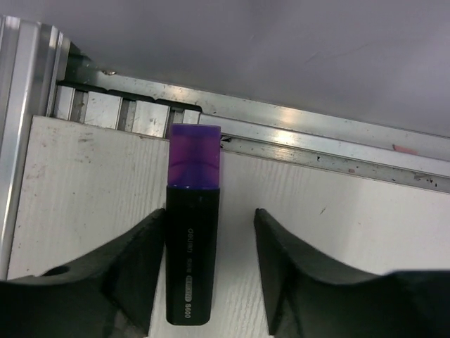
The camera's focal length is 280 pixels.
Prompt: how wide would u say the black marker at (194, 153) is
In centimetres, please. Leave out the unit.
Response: 2.5

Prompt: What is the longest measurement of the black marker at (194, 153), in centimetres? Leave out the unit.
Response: 10.1

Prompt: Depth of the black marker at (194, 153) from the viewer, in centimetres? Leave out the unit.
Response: 13.3

